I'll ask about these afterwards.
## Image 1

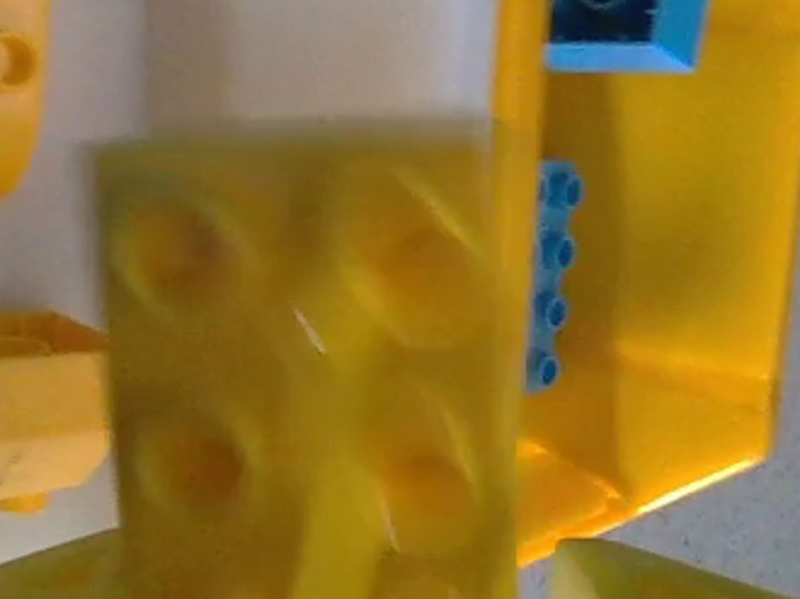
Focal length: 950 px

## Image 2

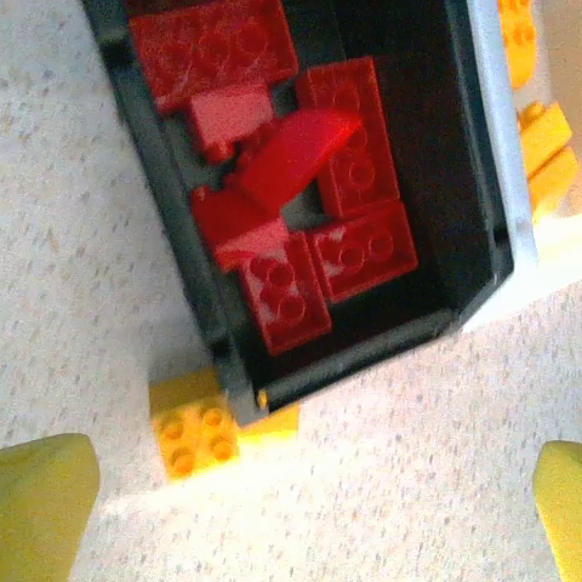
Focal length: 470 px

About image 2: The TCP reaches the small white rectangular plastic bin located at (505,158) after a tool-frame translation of seven centimetres to the right, four centimetres up and eleven centimetres forward.
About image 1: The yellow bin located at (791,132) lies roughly seventeen centimetres from the fingertips.
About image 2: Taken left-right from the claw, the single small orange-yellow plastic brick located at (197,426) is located five centimetres to the left.
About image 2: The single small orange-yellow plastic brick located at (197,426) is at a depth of twenty centimetres.
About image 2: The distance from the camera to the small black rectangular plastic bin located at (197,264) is fifteen centimetres.
